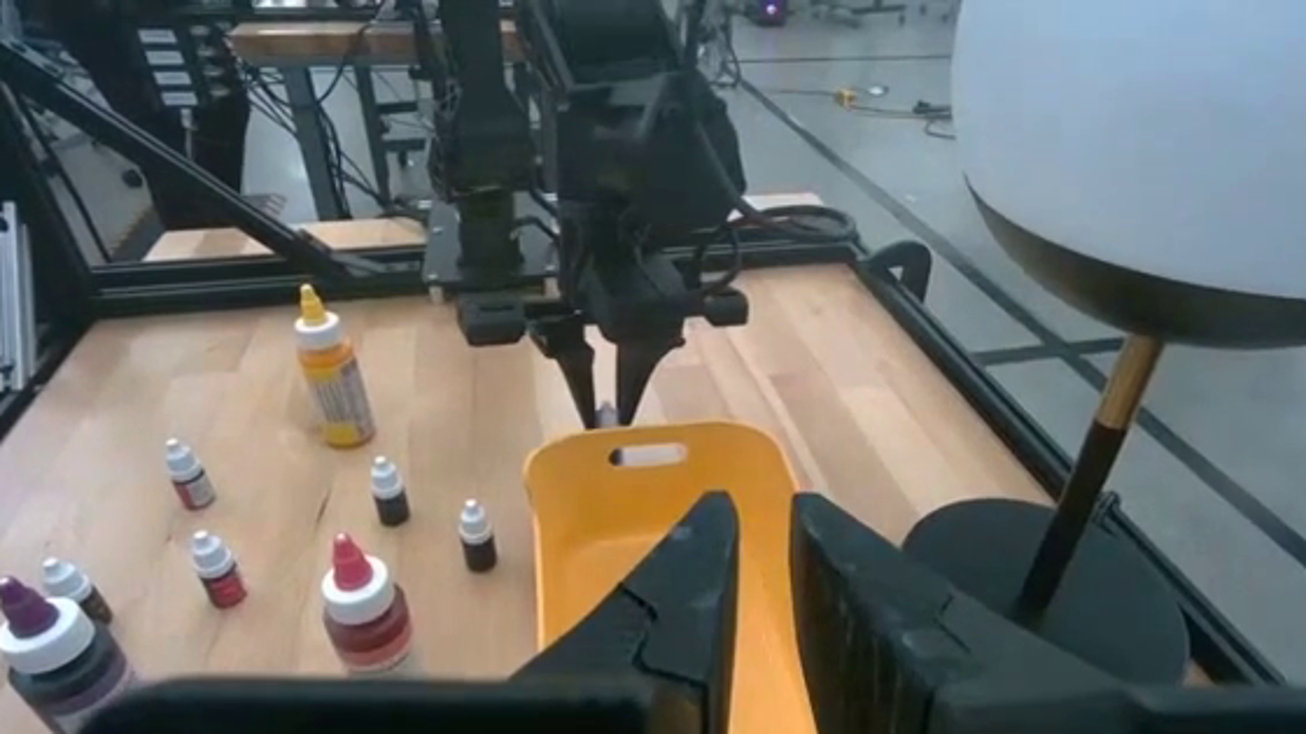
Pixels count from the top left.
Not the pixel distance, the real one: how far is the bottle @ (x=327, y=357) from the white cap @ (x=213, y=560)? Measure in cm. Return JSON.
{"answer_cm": 14.9}

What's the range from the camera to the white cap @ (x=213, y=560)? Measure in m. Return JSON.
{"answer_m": 0.406}

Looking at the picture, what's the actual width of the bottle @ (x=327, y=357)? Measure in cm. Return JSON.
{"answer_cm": 3.6}

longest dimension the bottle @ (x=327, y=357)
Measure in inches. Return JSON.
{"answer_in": 4.6}

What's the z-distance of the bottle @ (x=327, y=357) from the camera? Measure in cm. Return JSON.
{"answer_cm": 49.6}

